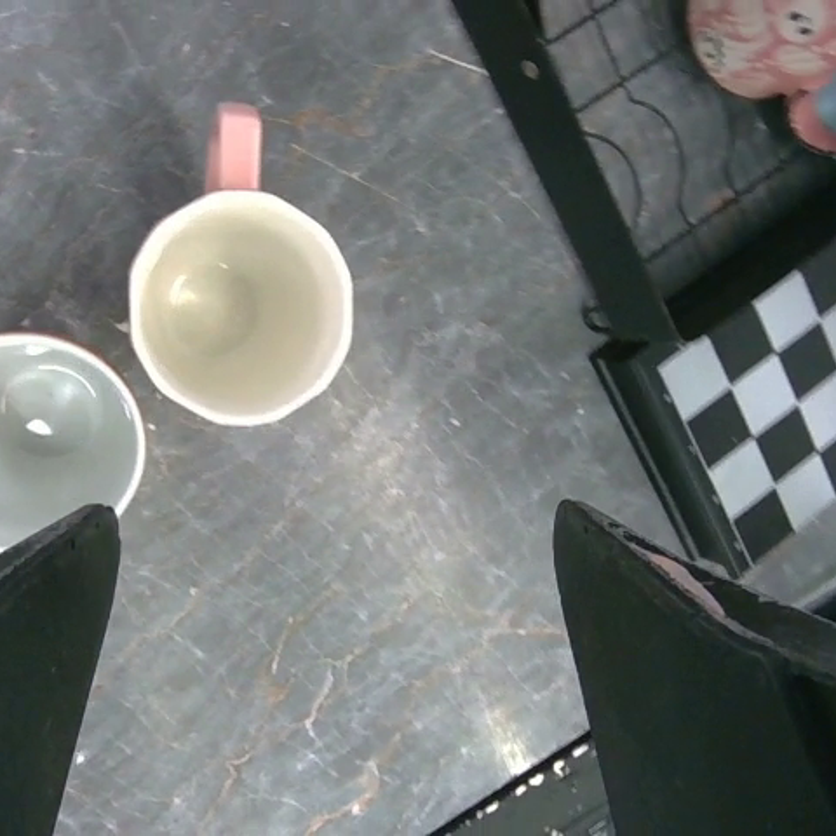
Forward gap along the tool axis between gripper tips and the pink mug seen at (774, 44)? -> 289 millimetres.
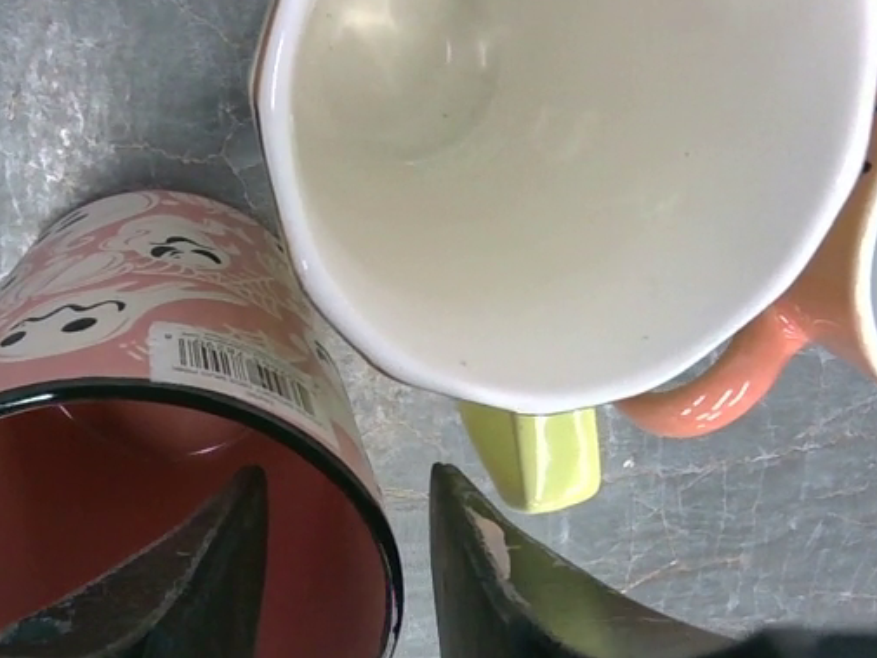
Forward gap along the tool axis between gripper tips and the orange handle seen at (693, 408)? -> 16 millimetres.
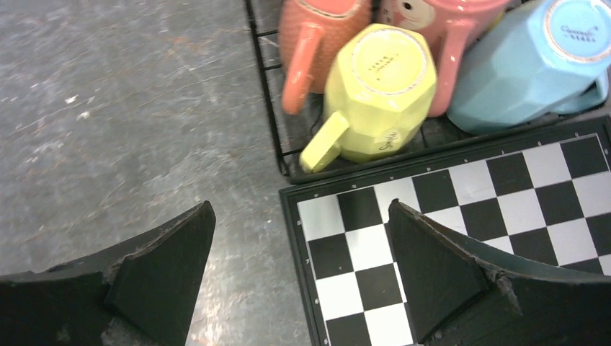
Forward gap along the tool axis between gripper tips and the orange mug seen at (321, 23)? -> 135 millimetres.
